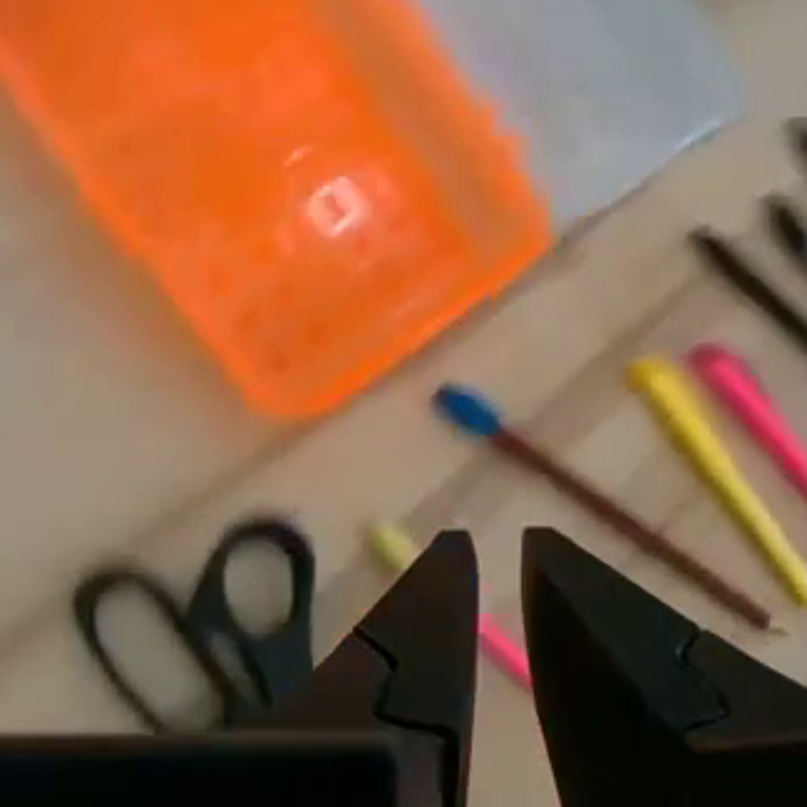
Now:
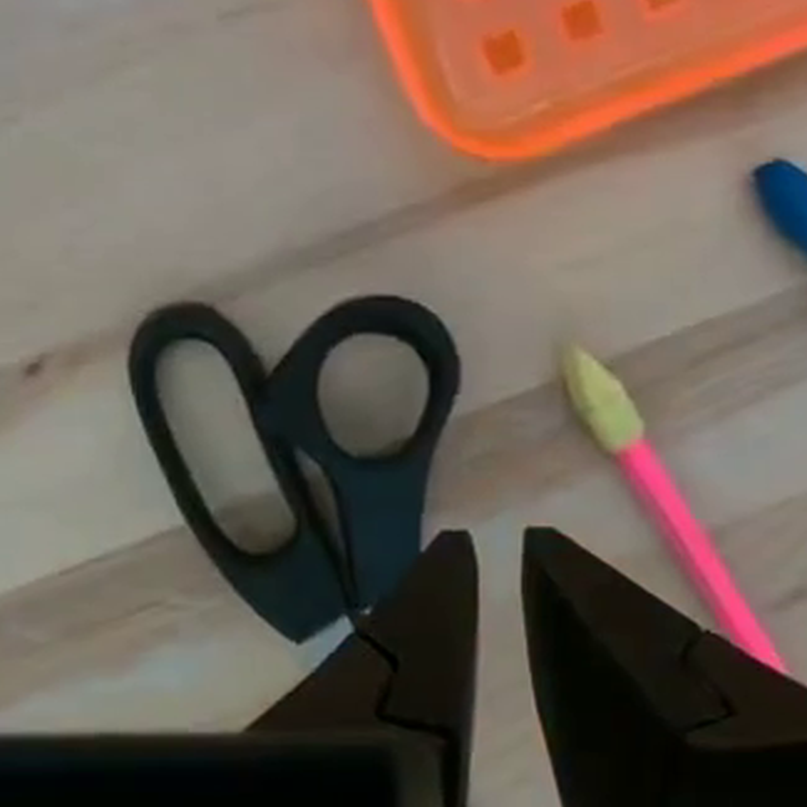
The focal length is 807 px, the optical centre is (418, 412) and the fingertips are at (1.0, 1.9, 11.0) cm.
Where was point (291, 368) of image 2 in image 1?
[203, 582]
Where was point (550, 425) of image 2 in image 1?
[371, 578]
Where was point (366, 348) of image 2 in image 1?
[246, 553]
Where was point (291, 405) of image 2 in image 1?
[209, 609]
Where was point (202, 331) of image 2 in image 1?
[130, 575]
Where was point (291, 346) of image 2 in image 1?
[203, 567]
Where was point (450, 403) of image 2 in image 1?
[312, 577]
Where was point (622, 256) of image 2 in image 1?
[381, 459]
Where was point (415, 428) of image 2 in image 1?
[295, 600]
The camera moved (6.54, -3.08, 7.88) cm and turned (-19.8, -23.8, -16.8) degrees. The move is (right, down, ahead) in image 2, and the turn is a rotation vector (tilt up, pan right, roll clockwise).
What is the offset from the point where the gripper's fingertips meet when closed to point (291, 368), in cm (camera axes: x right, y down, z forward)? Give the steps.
Same point in image 1: (203, 582)
Lens distortion: small
Without the rotation = (203, 582) rotated by (19.8, 23.8, 16.8) degrees = (545, 281)
Shift in x = 545 - 291 = 254 px
Pixels from centre = 545 - 418 = 127 px
Depth = (focal length · move right - pixels from centre · move ahead) / shift = (807 · 6.54 - 127 · 7.88) / 254 = (5277.78 - 1000.76) / 254 = 4277.02 / 254 = 16.8 cm
Right of the camera = (x - centre x) · depth / focal length = (291 - 418) · 16.8 / 807 = -2.6 cm
Down from the camera = (y - centre y) · depth / focal length = (368 - 412) · 16.8 / 807 = -0.9 cm
Offset = (right, down, depth) - fingertips = (-2.6, -0.9, 16.8) - (1.0, 1.9, 11.0) = (-3.6, -2.8, 5.8) cm
Would closing now pinch that exact spot? no
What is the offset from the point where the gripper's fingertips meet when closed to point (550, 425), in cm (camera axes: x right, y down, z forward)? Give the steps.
Same point in image 1: (371, 578)
Lens distortion: small
Without the rotation = (371, 578) rotated by (19.8, 23.8, 16.8) degrees = (709, 328)
Shift in x = 709 - 550 = 159 px
Pixels from centre = 709 - 418 = 291 px
Depth = (focal length · move right - pixels from centre · move ahead) / shift = (807 · 6.54 - 291 · 7.88) / 159 = (5277.78 - 2293.08) / 159 = 2984.7 / 159 = 18.8 cm
Right of the camera = (x - centre x) · depth / focal length = (550 - 418) · 18.8 / 807 = 3.1 cm
Down from the camera = (y - centre y) · depth / focal length = (425 - 412) · 18.8 / 807 = 0.3 cm
Offset = (right, down, depth) - fingertips = (3.1, 0.3, 18.8) - (1.0, 1.9, 11.0) = (2.1, -1.6, 7.8) cm
Would closing now pinch that exact spot? no
